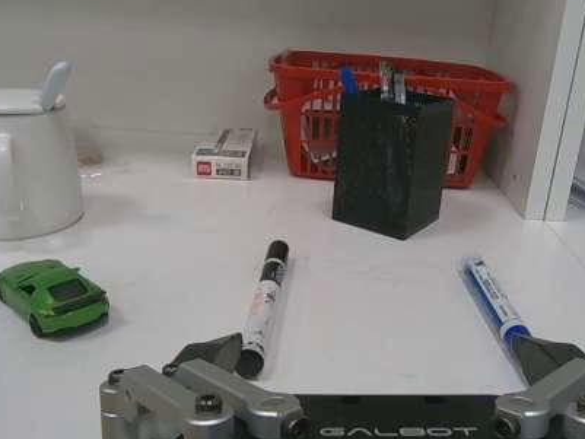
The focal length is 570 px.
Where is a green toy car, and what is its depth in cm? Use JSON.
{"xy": [47, 290], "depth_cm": 30.0}
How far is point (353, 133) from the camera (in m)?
0.456
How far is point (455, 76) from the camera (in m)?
0.695
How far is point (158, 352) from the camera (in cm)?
29.4
